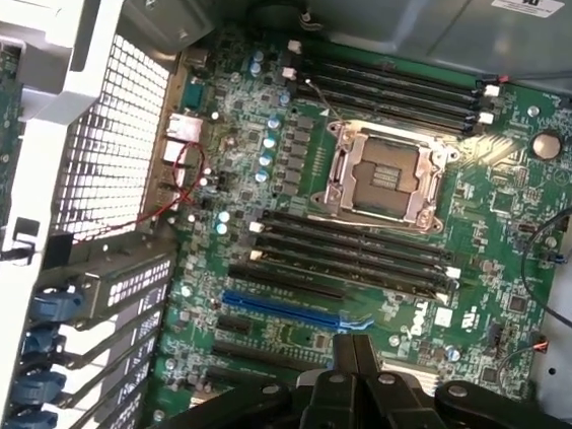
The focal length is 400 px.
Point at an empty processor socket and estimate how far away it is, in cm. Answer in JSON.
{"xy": [382, 177], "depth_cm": 30.3}
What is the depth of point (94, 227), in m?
0.22
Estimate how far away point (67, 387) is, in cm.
20.0
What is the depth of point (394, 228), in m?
0.30
